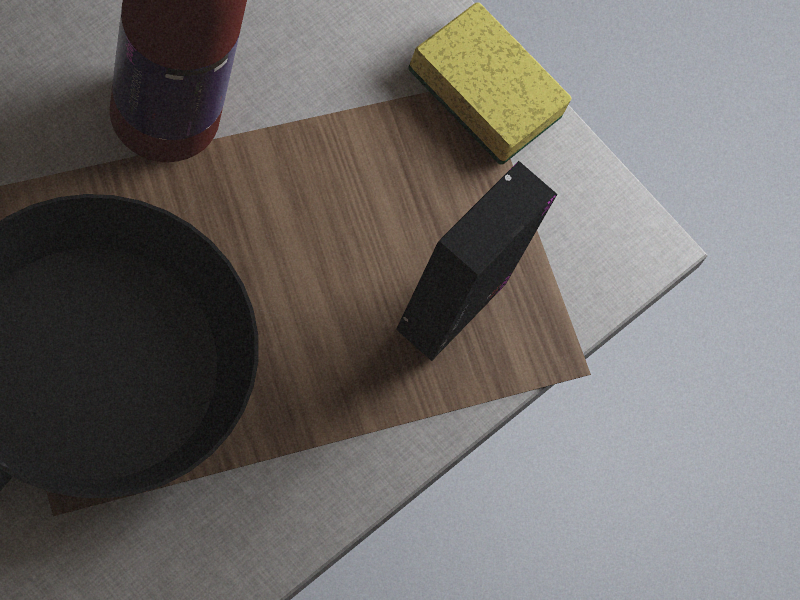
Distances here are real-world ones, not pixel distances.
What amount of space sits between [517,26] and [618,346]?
41.1 centimetres

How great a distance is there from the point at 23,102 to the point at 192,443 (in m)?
0.314

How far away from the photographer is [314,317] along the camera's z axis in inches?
67.57

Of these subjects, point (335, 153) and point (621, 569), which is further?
point (621, 569)

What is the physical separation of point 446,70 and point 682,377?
796 millimetres

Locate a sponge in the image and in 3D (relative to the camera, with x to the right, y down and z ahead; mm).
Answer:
(489, 83), at (72, -174, 1783)

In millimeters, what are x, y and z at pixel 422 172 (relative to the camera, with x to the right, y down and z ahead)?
(18, -103, 1780)

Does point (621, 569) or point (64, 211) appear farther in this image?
point (621, 569)

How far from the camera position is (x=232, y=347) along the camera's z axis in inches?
65.84

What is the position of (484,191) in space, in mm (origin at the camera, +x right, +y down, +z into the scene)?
(68, -87, 1784)

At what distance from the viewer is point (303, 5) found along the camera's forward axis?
182.0 cm

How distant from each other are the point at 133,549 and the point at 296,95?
1.316ft

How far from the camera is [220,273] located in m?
1.678

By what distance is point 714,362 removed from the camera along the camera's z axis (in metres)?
2.489

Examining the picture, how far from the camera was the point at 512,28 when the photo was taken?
8.553 feet

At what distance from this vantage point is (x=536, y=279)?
1.762 meters

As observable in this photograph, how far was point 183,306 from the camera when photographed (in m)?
1.696
